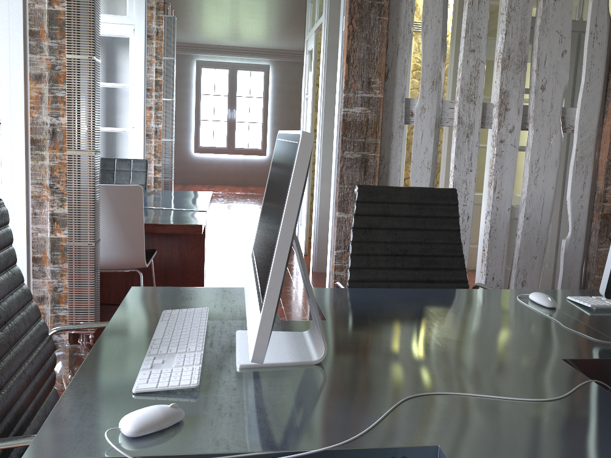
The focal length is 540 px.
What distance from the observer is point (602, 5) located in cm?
244

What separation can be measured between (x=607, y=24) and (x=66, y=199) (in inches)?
102

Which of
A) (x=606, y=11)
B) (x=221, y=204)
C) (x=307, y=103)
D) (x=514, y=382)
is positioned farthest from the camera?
(x=221, y=204)

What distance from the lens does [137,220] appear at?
2771 mm

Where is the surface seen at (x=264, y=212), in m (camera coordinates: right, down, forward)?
(-0.10, -0.04, 1.28)

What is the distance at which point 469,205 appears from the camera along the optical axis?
2527 millimetres

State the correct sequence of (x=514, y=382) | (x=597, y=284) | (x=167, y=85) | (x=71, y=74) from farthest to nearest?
1. (x=167, y=85)
2. (x=597, y=284)
3. (x=71, y=74)
4. (x=514, y=382)

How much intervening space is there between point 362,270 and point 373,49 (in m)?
0.96

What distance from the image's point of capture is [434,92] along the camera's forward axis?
2.41m

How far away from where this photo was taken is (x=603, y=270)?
104 inches

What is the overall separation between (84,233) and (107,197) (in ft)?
1.30

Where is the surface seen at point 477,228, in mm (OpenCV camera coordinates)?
(1624, -4, 5103)

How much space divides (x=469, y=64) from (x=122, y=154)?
421 cm

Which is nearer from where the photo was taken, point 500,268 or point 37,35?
point 37,35

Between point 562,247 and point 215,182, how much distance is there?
9.94 metres

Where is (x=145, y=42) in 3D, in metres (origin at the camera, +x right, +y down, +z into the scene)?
(-1.56, -1.82, 5.16)

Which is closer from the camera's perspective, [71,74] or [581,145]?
[71,74]

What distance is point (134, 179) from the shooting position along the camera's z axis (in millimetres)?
4807

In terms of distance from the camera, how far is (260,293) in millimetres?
1019

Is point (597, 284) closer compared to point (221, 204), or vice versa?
point (597, 284)

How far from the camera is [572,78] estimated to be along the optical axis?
4.06 m

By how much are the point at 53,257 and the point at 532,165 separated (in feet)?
7.28

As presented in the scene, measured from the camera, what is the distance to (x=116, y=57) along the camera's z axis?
18.0ft
